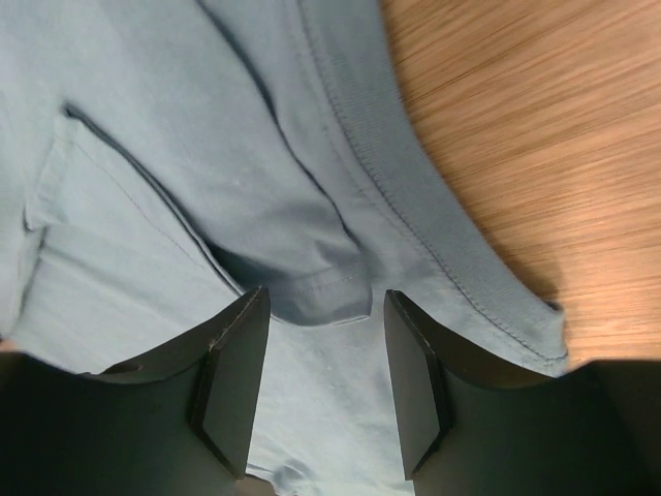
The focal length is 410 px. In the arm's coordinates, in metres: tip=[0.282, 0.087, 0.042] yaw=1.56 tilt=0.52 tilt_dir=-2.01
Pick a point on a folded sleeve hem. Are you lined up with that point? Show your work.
Folded sleeve hem: pixel (325, 295)
Spot straight below the gripper: (349, 262)
Offset right in the picture ~ -0.008 m
Offset up in the picture ~ -0.016 m
Picture right, in the arm's axes = (cos(yaw), sin(yaw)) = (cos(1.56), sin(1.56)) = (0.011, 1.000)
Picture up, in the arm's axes = (-sin(yaw), cos(yaw)) = (-1.000, 0.011)
Move = offset right * picture right + offset up * picture up = -0.008 * (0.011, 1.000) + (-0.016) * (-1.000, 0.011) = (0.016, -0.008) m
Goal = tip + move = (0.282, 0.087) + (0.016, -0.008) = (0.298, 0.079) m
Distance to move = sqrt(0.016**2 + (-0.008)**2) = 0.018 m
Lined up (within 0.02 m)? 0.018 < 0.02, so yes
